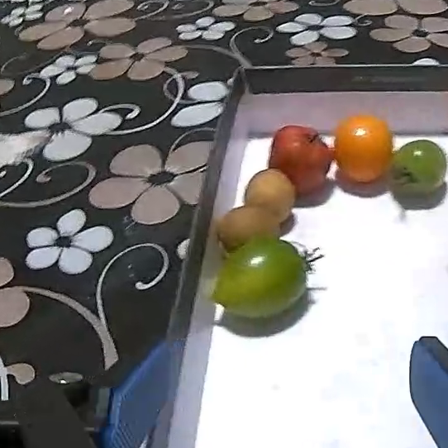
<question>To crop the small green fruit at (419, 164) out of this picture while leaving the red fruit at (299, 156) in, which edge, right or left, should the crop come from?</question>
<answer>Right</answer>
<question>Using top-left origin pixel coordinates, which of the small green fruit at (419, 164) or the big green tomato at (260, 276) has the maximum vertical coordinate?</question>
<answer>The big green tomato</answer>
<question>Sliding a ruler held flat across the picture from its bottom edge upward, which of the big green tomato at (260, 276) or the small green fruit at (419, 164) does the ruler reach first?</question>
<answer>The big green tomato</answer>
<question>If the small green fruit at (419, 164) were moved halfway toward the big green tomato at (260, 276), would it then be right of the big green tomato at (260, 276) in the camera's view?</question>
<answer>Yes</answer>
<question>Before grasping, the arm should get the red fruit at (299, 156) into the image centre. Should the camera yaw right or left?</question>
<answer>Right</answer>
